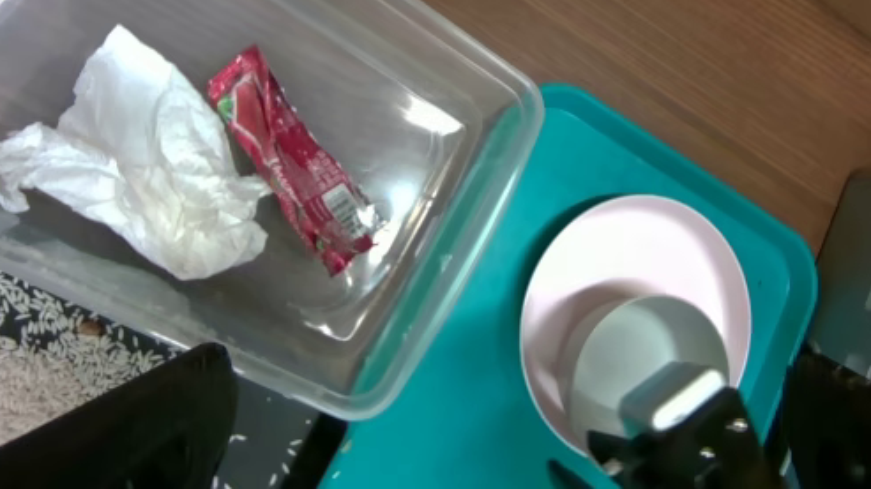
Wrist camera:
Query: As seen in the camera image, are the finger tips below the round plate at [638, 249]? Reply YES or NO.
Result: YES
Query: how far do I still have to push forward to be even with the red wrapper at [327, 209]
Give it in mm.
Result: 209 mm
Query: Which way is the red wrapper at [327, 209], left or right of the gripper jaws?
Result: left
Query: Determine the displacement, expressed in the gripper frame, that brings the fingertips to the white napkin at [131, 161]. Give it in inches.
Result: 7.5 in left, then 1.9 in down, then 7.4 in forward
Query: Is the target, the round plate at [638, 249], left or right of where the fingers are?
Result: right
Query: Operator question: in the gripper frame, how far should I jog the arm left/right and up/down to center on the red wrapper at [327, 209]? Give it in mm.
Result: 104 mm left, then 87 mm down
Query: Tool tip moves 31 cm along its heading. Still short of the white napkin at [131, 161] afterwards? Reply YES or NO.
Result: NO
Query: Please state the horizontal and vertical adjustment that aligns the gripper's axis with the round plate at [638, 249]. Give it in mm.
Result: 91 mm right, then 163 mm down
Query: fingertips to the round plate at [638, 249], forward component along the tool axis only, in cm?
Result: 28.2 cm
